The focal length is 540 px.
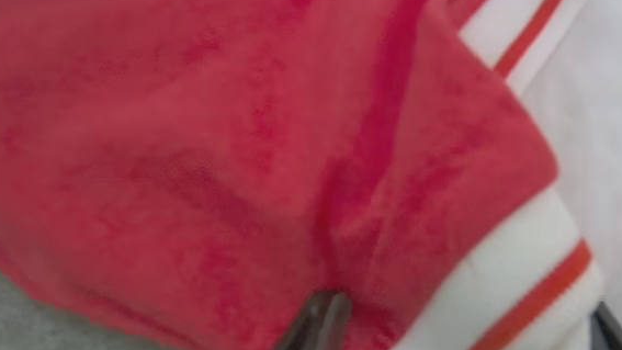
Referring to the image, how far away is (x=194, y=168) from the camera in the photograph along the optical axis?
0.108 m

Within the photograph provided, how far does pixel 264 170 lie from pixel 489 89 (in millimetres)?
44

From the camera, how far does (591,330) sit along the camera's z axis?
7.6 cm

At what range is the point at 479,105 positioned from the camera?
9.2cm

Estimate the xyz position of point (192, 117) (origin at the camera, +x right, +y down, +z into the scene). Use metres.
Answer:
(-0.021, -0.010, 0.110)

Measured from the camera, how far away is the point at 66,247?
10.8cm

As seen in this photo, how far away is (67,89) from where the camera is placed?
0.391ft

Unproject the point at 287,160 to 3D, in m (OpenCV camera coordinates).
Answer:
(-0.004, -0.002, 0.106)

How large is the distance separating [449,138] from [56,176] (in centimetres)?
7.3

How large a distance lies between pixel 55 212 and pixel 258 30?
52mm

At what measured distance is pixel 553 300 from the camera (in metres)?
0.078

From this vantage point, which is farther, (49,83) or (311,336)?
(49,83)

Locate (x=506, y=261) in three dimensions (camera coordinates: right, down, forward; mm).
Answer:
(31, 14, 82)

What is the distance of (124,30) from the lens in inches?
4.79

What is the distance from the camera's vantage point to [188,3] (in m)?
0.122

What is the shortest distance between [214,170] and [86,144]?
2.5 cm

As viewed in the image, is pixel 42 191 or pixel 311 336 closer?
pixel 311 336

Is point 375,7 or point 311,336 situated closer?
point 311,336

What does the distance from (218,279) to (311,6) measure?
0.059 meters

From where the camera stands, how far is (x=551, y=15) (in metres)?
0.107

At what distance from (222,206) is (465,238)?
46mm
